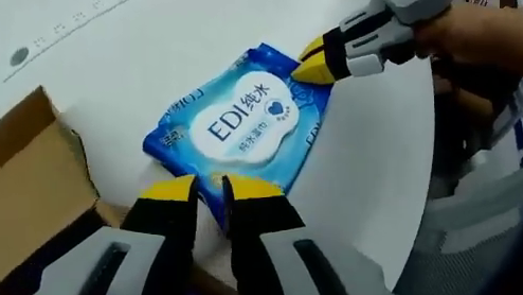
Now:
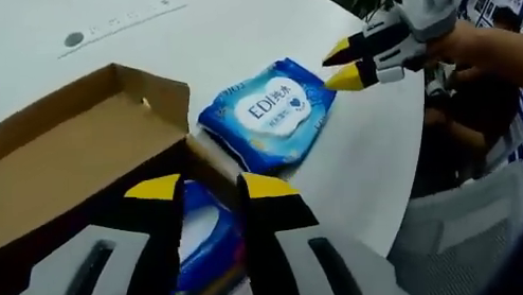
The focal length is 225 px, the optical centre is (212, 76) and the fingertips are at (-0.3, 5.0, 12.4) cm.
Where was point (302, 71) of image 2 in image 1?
[284, 60]
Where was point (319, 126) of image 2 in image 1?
[311, 140]
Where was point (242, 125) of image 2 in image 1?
[201, 153]
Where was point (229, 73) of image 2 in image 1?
[188, 73]
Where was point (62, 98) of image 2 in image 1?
out of view
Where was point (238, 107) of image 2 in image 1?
[194, 127]
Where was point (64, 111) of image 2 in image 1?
[6, 148]
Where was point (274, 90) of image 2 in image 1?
[246, 94]
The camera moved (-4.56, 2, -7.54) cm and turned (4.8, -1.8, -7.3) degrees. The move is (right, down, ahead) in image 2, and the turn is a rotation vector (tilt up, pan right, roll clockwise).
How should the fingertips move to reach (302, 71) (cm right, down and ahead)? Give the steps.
In image 1: (284, 60)
Lens distortion: small
With the camera's turn undone = (284, 60) rotated by (-4.8, 1.8, 7.3) degrees = (292, 89)
Parallax in y = 89 − 71 = 18 px
Pixels from centre = 89 − 76 = 13 px
Depth = (focal length × move down − pixels from centre × move ahead) ÷ parallax = (225 × 2 − 13 × (-7.54)) ÷ 18 = (450 − (-98.02)) ÷ 18 = 548.02 ÷ 18 = 30.4 cm
Right of the camera ≈ 12.9 cm
Down from the camera ≈ -0.7 cm
Offset = (right, down, depth) − fingertips = (12.9, -0.7, 30.4) − (-0.3, 5.0, 12.4) = (13.2, -5.7, 18.0) cm
Is that point where the fingertips would close? no
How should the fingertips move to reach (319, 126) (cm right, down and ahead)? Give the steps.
In image 1: (311, 140)
Lens distortion: large, but it mostly cancels out here
With the camera's turn undone = (311, 140) rotated by (-4.8, 1.8, 7.3) degrees = (312, 175)
Parallax in y = 175 − 126 = 49 px
Pixels from centre = 175 − 76 = 99 px
Depth = (focal length × move down − pixels from centre × move ahead) ÷ parallax = (225 × 2 − 99 × (-7.54)) ÷ 49 = (450 − (-746.46)) ÷ 49 = 1196.46 ÷ 49 = 24.4 cm
Right of the camera ≈ 12.9 cm
Down from the camera ≈ 6.1 cm
Offset = (right, down, depth) − fingertips = (12.9, 6.1, 24.4) − (-0.3, 5.0, 12.4) = (13.2, 1.1, 12.0) cm
Is that point where the fingertips would close? no
